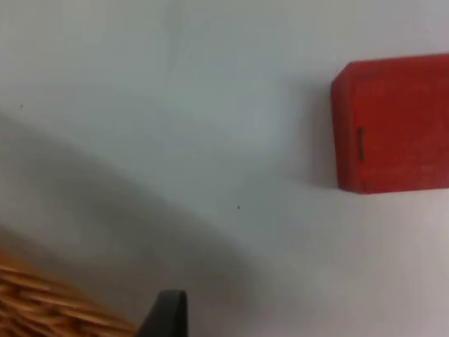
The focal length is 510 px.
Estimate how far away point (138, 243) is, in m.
0.242
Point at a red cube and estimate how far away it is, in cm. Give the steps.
Location: (399, 125)
Opposite edges: (396, 58), (406, 190)
Apparent size = √((406 − 396)² + (190 − 58)²) = 132 px
Real size ≈ 4.7 cm
Depth = focal length × real size ÷ apparent size = 510 × 4.7 ÷ 132 = 18.2 cm
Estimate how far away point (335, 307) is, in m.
0.233
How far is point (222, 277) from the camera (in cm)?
23.8
